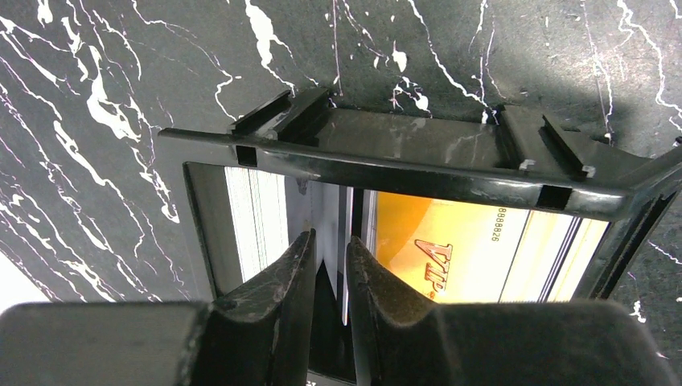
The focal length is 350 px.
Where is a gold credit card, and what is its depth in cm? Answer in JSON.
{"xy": [446, 240], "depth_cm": 14.3}
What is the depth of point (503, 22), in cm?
13.9
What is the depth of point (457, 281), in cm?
15.1
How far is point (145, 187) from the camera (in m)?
0.247
